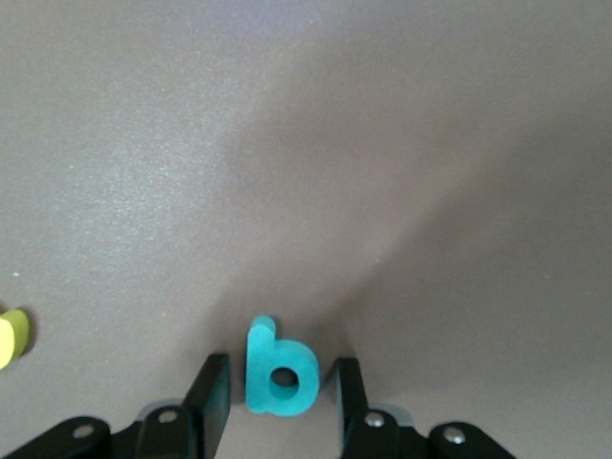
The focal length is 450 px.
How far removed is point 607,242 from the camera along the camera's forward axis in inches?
5.65

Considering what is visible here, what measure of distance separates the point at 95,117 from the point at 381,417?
0.409 feet

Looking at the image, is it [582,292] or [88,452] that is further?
[582,292]

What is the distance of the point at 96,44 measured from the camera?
14.1 centimetres

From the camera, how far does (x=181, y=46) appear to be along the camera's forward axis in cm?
13.9

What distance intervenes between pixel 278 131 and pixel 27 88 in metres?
0.08

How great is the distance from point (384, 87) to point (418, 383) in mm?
100

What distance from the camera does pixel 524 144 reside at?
13.9 centimetres

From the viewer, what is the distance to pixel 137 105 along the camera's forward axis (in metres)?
0.14

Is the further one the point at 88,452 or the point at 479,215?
the point at 479,215

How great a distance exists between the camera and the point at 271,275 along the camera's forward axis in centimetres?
15.2

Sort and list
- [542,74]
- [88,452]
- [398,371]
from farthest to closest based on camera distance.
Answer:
[398,371]
[542,74]
[88,452]

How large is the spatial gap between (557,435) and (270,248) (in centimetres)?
12.0

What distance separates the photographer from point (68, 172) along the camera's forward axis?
149 millimetres

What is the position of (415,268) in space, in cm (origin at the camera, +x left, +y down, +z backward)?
(-3.6, 1.3, -14.9)

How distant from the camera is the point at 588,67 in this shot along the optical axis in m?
0.13

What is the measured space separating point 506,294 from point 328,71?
9.3 cm

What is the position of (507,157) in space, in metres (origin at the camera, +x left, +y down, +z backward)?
(-0.063, -0.023, -0.140)

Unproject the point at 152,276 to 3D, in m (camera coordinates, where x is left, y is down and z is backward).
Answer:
(0.052, 0.016, -0.154)

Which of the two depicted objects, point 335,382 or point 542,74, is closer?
point 542,74

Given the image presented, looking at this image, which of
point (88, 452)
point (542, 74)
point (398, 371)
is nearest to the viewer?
point (88, 452)

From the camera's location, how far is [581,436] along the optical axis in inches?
6.18

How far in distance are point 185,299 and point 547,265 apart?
4.77 inches
